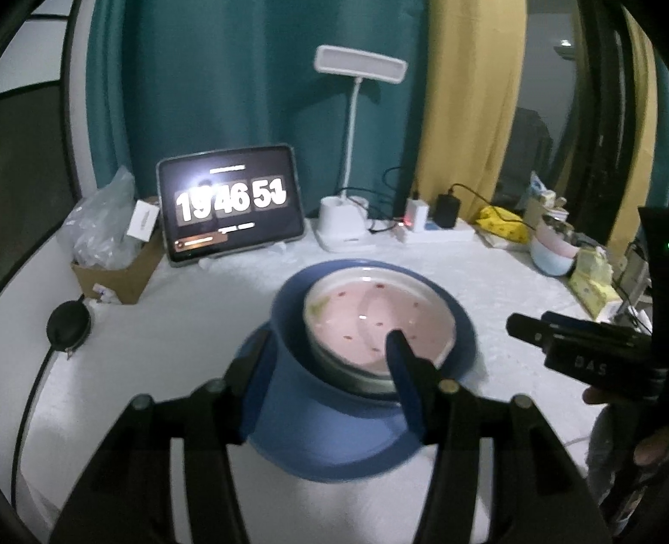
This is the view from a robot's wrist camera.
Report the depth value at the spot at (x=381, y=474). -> 0.14 m
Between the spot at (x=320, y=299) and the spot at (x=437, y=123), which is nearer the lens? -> the spot at (x=320, y=299)
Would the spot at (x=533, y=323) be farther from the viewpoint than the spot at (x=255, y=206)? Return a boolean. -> false
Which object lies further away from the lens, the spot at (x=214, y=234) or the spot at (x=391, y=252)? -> the spot at (x=391, y=252)
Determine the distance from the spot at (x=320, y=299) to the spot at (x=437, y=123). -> 0.43 m
